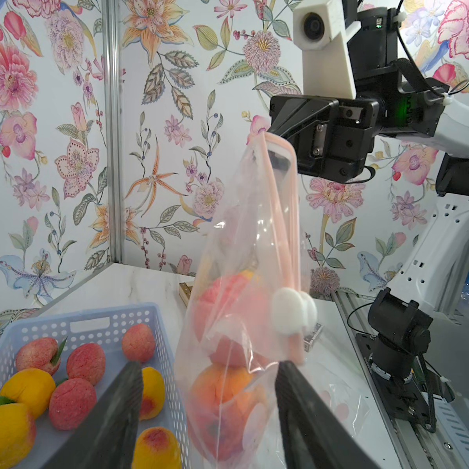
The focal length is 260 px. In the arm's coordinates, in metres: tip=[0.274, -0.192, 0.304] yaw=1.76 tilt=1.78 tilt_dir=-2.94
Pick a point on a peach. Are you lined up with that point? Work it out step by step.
Peach: at (86, 362)
Spot straight below the gripper: below the picture
Error right in the picture: about -0.183 m
Error up in the picture: about 0.267 m
Picture right, in the arm's axes = (cos(yaw), sin(yaw)) = (cos(1.76), sin(1.76)) = (-0.188, 0.982)
Picture up, in the arm's axes = (-sin(yaw), cos(yaw)) = (-0.982, -0.188)
Move = error right * picture right + error up * picture up = -0.183 * (-0.188, 0.982) + 0.267 * (-0.982, -0.188) = (-0.228, -0.230) m
New position = tip + move = (0.274, -0.192) + (-0.228, -0.230) = (0.046, -0.422) m
Distance to move = sqrt((-0.228)^2 + (-0.230)^2) = 0.324 m
Lined up (within 0.02 m)? 0.324 >= 0.02, so no
